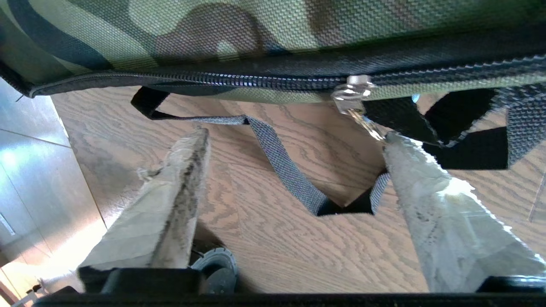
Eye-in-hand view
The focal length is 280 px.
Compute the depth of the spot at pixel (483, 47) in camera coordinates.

2.6in

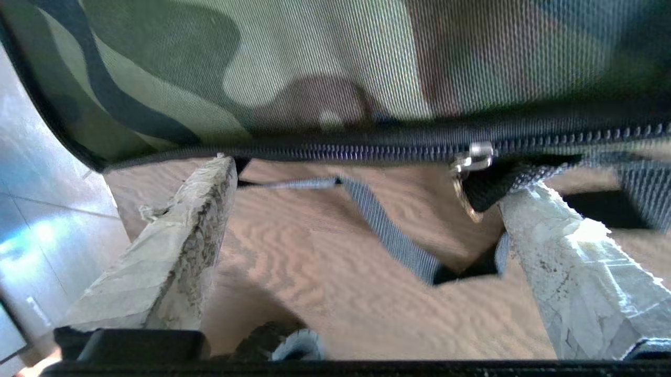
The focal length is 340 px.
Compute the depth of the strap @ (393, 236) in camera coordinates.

12.3in

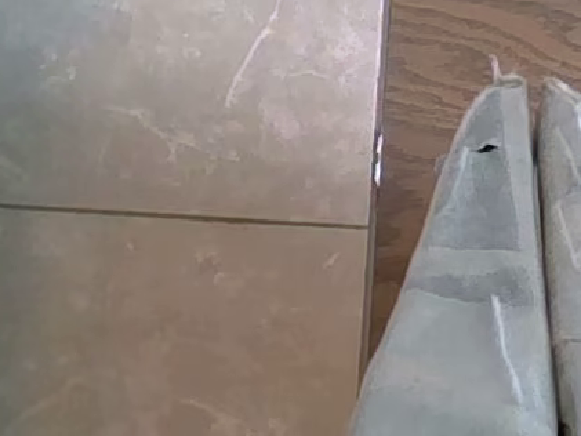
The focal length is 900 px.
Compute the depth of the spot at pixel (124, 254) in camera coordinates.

24.6in

